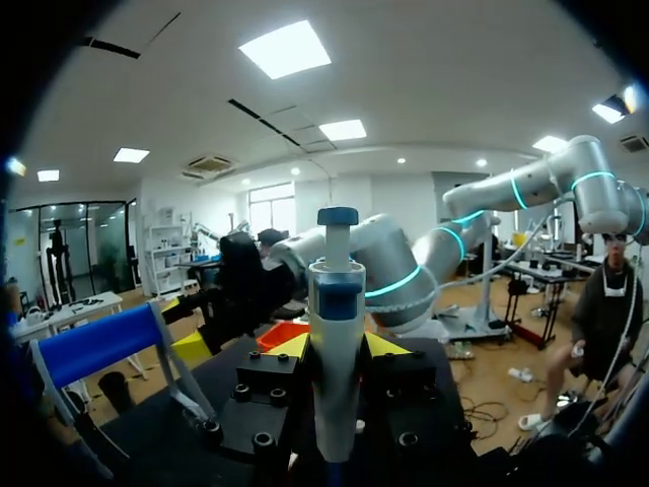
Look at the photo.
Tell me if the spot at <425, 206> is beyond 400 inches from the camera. no
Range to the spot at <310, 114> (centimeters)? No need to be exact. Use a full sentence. From the viewpoint of this photo, the spot at <310, 114> is 233 centimeters away.
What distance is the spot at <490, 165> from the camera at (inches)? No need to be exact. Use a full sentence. The depth of the spot at <490, 165> is 144 inches.
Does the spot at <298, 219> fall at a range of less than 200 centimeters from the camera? no
